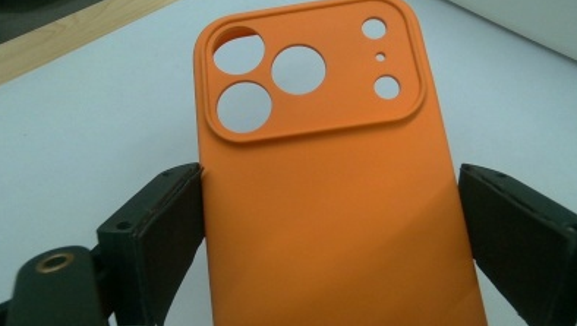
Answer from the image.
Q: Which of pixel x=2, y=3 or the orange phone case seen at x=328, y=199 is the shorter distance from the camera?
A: The orange phone case seen at x=328, y=199
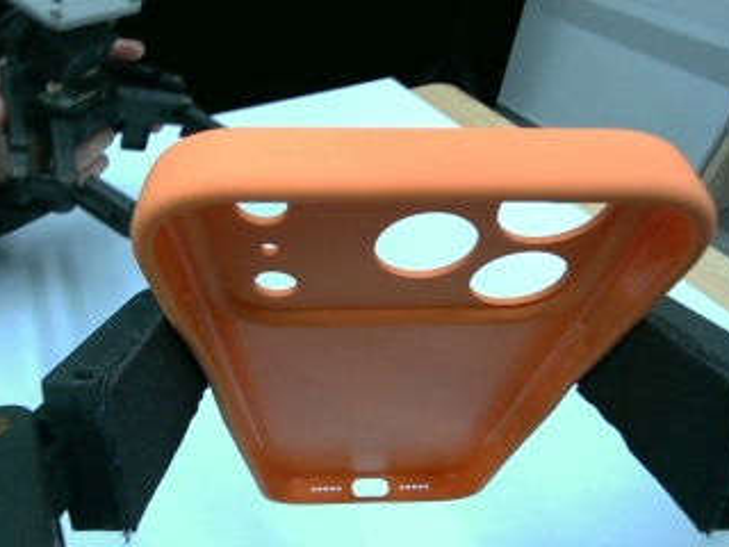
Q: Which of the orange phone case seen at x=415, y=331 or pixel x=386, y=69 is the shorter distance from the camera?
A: The orange phone case seen at x=415, y=331
